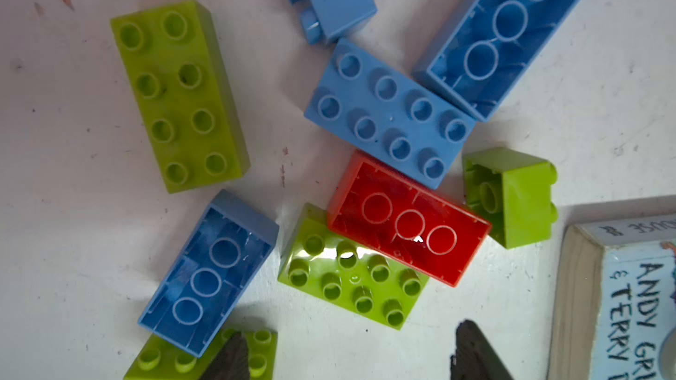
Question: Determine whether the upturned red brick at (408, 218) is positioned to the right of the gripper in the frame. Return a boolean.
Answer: true

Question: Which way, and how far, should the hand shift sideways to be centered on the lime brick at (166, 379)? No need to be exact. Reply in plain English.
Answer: That's 3 inches left.

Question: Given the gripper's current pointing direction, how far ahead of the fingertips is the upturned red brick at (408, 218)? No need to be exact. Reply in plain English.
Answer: The upturned red brick at (408, 218) is 2 inches ahead.

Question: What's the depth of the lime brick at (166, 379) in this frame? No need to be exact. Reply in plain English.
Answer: It's about 5 inches away.

